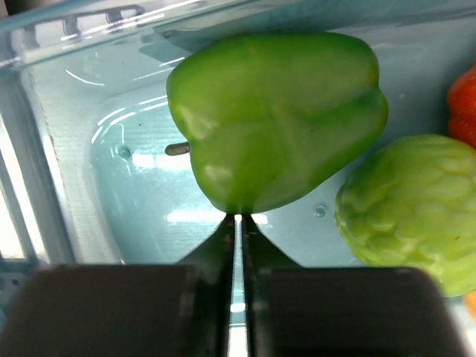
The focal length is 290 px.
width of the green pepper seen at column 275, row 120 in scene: 9 centimeters
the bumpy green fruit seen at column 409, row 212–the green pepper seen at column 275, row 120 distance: 7 centimeters
